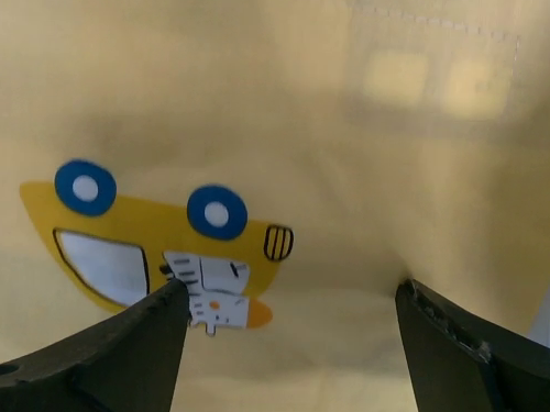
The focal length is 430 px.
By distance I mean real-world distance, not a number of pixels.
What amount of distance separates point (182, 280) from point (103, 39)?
0.256 ft

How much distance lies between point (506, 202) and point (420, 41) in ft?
0.182

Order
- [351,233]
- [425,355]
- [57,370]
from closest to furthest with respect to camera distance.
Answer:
[57,370]
[425,355]
[351,233]

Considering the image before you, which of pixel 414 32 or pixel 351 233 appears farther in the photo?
pixel 351 233

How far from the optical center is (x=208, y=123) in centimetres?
12.9

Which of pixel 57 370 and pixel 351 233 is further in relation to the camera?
pixel 351 233

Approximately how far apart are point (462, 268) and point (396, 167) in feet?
0.136

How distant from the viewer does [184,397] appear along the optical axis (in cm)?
16.8

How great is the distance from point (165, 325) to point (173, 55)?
2.99 inches

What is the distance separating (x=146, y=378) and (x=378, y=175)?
3.35 inches

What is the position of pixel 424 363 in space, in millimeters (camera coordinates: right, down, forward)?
(41, 43, 115)

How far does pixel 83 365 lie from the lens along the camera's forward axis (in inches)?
3.06

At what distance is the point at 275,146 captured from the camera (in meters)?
0.130

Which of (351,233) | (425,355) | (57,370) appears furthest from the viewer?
(351,233)

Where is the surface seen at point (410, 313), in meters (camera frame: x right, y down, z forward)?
(0.041, 0.033, 0.127)

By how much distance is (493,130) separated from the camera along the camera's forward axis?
12.2 cm

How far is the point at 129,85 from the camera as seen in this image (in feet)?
0.419

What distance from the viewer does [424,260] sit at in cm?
13.8

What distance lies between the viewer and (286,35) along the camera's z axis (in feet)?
0.390

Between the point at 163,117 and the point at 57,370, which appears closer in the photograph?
the point at 57,370

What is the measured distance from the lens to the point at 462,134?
0.404 feet

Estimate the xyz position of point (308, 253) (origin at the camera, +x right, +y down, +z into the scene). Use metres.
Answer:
(0.011, 0.016, 0.141)
